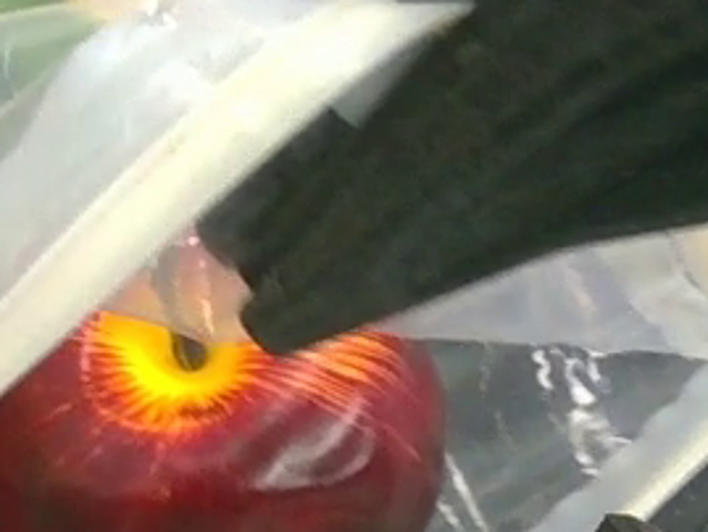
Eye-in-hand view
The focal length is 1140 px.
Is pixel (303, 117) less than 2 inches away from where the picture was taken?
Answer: no
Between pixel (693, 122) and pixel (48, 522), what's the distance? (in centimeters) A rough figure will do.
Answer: 13 centimeters
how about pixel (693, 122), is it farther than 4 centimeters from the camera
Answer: yes
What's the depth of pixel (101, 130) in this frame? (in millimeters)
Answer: 73 millimeters
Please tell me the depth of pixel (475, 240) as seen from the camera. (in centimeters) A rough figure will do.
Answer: 9 centimeters
